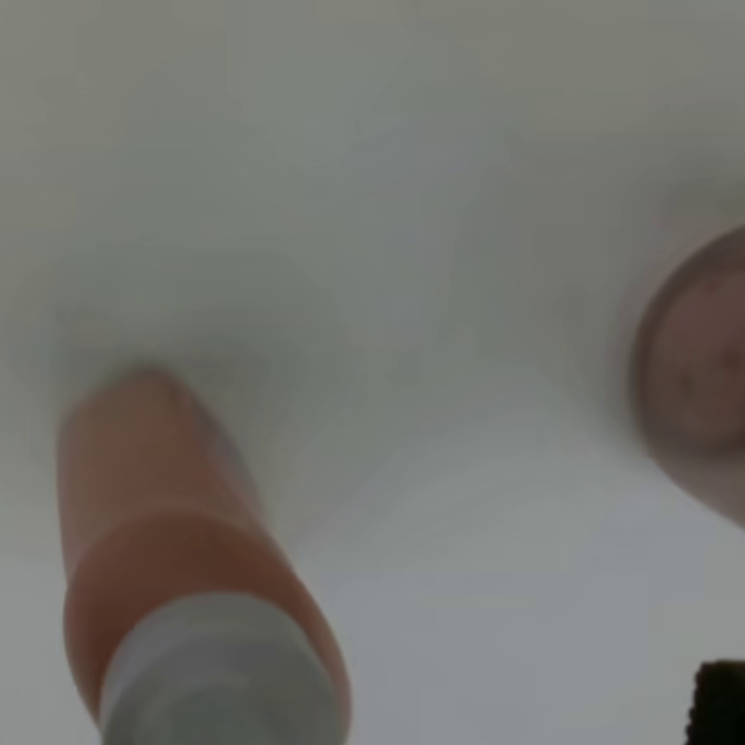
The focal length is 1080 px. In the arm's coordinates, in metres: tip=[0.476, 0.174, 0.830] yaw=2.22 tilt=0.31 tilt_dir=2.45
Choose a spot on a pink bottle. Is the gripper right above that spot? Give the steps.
Pink bottle: pixel (165, 536)
Where the gripper would land: (346, 698)
Gap right in the picture ≈ -0.017 m
Gap up in the picture ≈ 0.011 m
Picture right, in the arm's axes = (cos(yaw), sin(yaw)) = (cos(2.22), sin(2.22)) = (-0.605, 0.797)
Picture up, in the arm's axes = (-sin(yaw), cos(yaw)) = (-0.797, -0.605)
Move = gap right × picture right + gap up × picture up = -0.017 × (-0.605, 0.797) + 0.011 × (-0.797, -0.605) = (0.002, -0.020) m
Target = tip + move = (0.476, 0.174) + (0.002, -0.020) = (0.478, 0.154) m
Length of the move = √(0.002² + (-0.020)²) = 0.02010 m
Lined up (within 0.02 m)? 0.02010 ≥ 0.02, so no
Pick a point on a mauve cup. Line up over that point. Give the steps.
Mauve cup: pixel (735, 377)
Where the gripper would land: (346, 698)
Gap right in the picture ≈ 0.101 m
Gap up in the picture ≈ 0.010 m
Picture right, in the arm's axes = (cos(yaw), sin(yaw)) = (cos(2.22), sin(2.22)) = (-0.605, 0.797)
Picture up, in the arm's axes = (-sin(yaw), cos(yaw)) = (-0.797, -0.605)
Move = gap right × picture right + gap up × picture up = 0.101 × (-0.605, 0.797) + 0.010 × (-0.797, -0.605) = (-0.069, 0.074) m
Target = tip + move = (0.476, 0.174) + (-0.069, 0.074) = (0.407, 0.248) m
Length of the move = √((-0.069)² + 0.074²) = 0.101 m
Lined up to begin with (within 0.02 m)? 0.101 ≥ 0.02, so no
